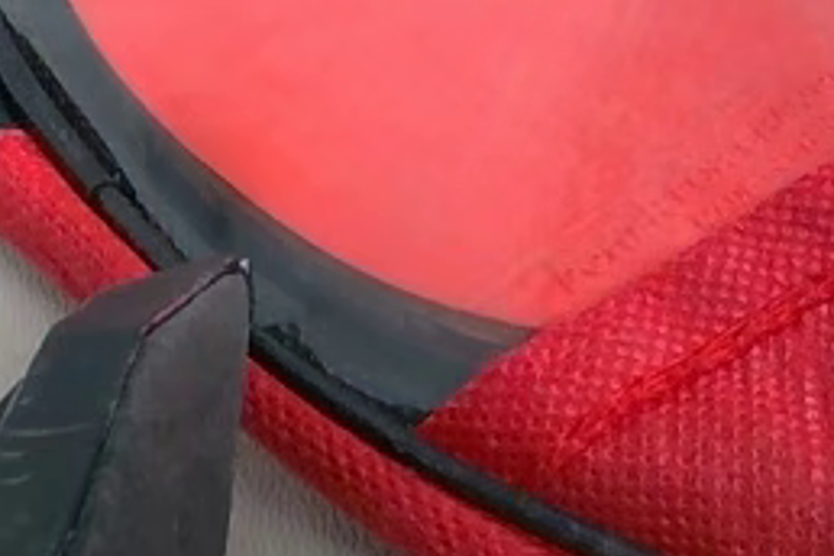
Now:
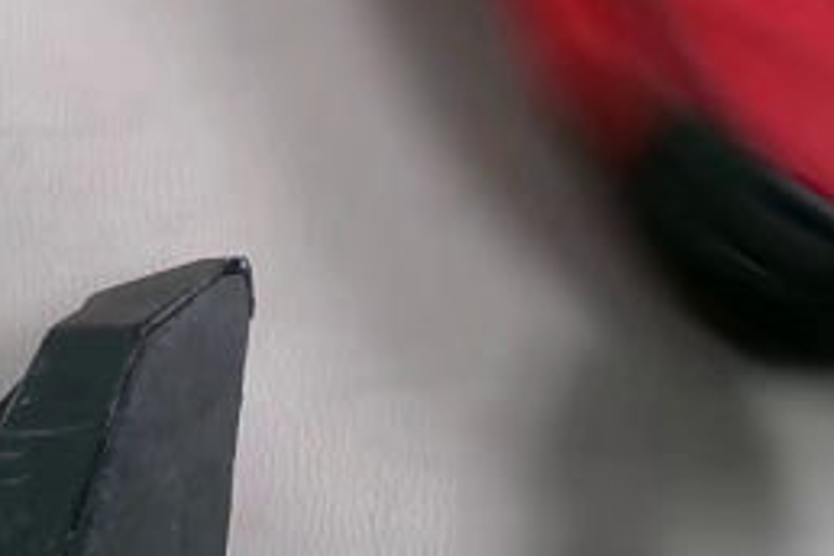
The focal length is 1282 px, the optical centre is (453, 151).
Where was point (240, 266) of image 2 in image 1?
on the gripper
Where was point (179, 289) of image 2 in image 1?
on the gripper
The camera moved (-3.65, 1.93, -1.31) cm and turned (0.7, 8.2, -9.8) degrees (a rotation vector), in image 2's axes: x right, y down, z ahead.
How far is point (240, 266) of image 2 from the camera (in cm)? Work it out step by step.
In image 1: it moves with the camera, so can't triangulate
Estimated depth: about 9.6 cm
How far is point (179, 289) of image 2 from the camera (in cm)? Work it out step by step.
In image 1: it moves with the camera, so can't triangulate
Estimated depth: about 8.8 cm
